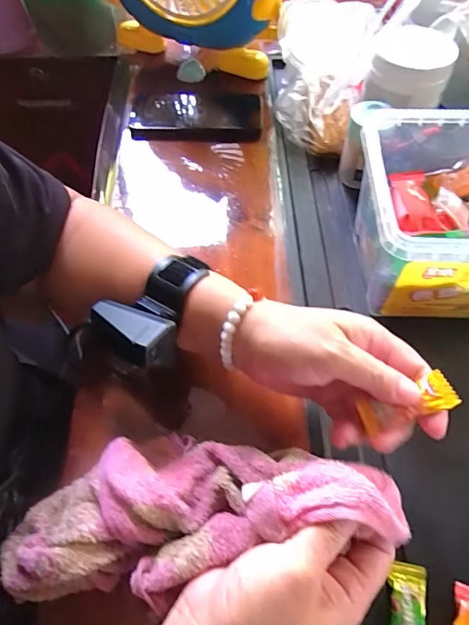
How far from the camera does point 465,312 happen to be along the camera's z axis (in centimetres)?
38.5

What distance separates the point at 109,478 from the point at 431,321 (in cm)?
30.7

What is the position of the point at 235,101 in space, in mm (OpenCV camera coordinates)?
(3, -291, 588)

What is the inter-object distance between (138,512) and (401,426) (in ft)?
0.55

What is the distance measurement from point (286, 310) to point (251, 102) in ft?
1.36

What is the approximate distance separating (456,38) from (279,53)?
0.23 meters

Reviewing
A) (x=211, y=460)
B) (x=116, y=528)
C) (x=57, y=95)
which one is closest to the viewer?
(x=116, y=528)

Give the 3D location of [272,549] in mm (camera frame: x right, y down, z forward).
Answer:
(20, 123, 222)

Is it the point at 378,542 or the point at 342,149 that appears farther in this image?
the point at 342,149

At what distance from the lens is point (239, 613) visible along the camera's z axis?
204 millimetres

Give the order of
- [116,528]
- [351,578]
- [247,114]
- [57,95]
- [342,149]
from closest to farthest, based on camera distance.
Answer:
[351,578]
[116,528]
[342,149]
[247,114]
[57,95]

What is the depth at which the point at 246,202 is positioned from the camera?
46.2 cm

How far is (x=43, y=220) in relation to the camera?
320 mm

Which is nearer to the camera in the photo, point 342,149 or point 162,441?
point 162,441

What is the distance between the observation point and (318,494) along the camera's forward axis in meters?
0.23

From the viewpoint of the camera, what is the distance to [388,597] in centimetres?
28.3

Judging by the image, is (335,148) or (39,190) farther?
(335,148)

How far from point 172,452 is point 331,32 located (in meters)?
0.56

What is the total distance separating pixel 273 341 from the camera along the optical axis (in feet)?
0.88

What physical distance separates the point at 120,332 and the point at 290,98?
0.40 m

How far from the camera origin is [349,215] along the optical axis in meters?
0.47

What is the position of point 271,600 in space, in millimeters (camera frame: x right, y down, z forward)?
(18, 136, 201)

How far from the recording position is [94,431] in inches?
13.11
